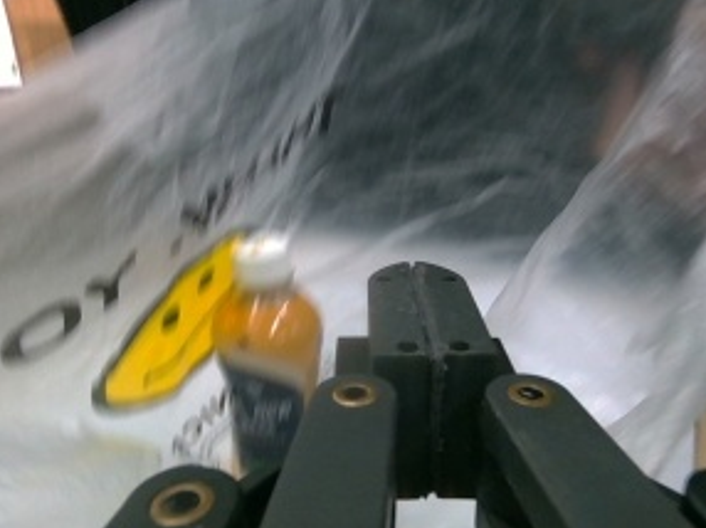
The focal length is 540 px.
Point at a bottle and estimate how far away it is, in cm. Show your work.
Pixel: (267, 334)
Edge pixels: (217, 360), (318, 339)
Apparent span = √((318 - 217)² + (360 - 339)²) = 103 px
True span ≈ 5.5 cm
Depth = focal length · true span / apparent span = 540 · 5.5 / 103 = 28.8 cm
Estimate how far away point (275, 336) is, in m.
0.275
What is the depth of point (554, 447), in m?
0.062
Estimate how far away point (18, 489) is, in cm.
35.3
